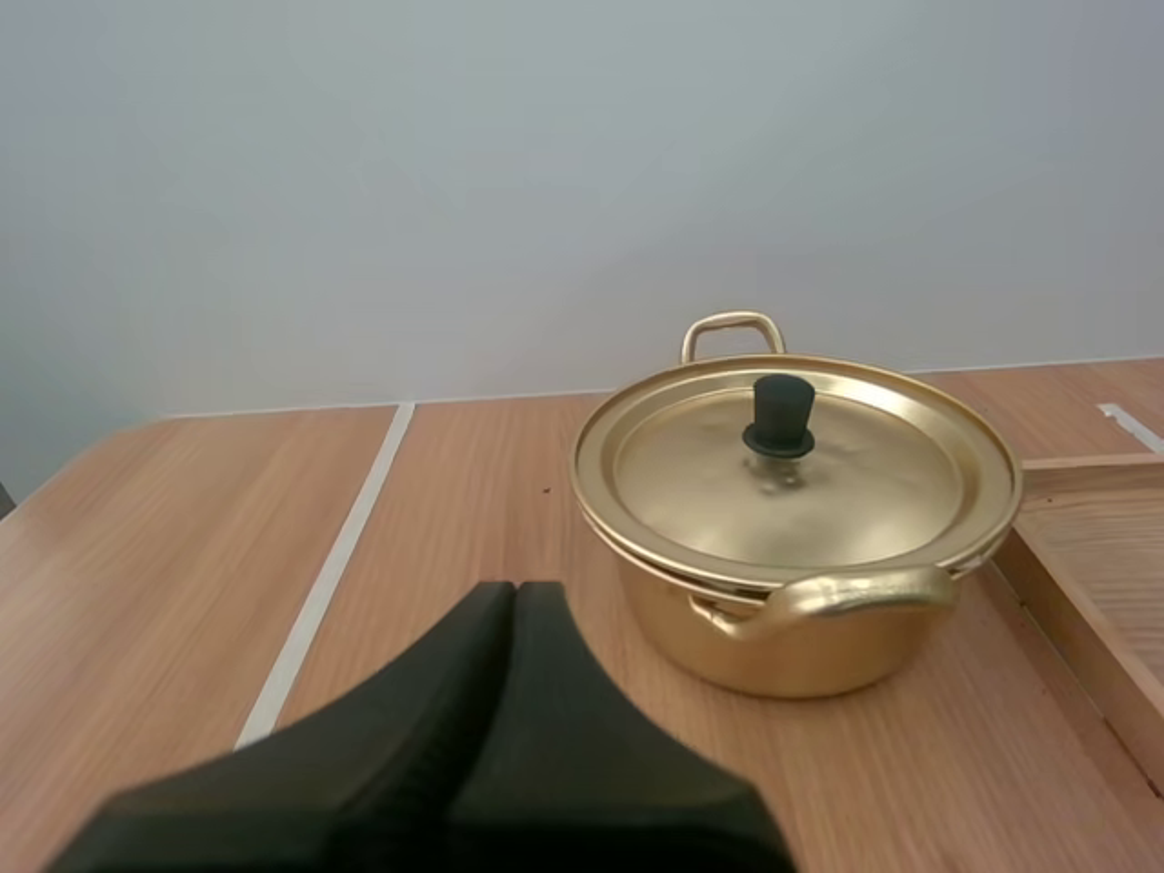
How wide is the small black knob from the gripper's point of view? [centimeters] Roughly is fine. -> 2 cm
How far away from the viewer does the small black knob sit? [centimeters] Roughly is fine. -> 27 cm
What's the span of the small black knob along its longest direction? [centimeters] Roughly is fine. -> 3 cm
